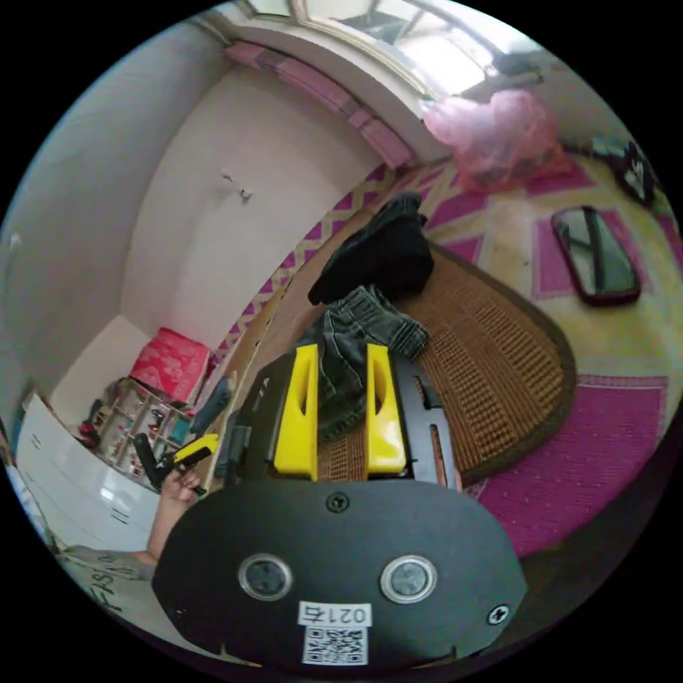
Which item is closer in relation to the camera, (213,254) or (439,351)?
(439,351)

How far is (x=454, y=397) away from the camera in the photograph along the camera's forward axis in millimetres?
271

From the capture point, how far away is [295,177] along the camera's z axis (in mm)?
1493

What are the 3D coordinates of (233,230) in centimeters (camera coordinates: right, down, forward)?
(-116.0, -124.0, 178.4)

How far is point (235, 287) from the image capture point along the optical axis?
7.301 ft

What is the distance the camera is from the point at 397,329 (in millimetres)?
377

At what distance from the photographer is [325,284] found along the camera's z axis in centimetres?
64.3

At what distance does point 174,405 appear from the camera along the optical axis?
7.778ft

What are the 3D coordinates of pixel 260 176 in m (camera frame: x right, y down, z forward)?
(-0.794, -1.657, 1.458)

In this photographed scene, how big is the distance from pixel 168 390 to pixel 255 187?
2.884 meters

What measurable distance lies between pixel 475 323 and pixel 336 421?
0.318 meters

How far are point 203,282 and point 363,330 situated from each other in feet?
8.584

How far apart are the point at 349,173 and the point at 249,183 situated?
99.8 cm

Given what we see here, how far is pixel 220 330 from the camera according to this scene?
2.667 m

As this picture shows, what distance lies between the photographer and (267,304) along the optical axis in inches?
93.90

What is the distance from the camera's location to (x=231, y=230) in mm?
1777

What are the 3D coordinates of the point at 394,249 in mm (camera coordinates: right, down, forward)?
(130, -231, 440)

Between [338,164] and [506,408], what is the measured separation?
2.172m

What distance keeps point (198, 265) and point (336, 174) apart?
1909mm

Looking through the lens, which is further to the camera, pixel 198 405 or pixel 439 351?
pixel 198 405

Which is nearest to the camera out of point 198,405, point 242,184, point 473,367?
point 473,367

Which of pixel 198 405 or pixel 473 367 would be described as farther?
pixel 198 405

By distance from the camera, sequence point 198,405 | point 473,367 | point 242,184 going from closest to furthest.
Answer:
point 473,367
point 242,184
point 198,405
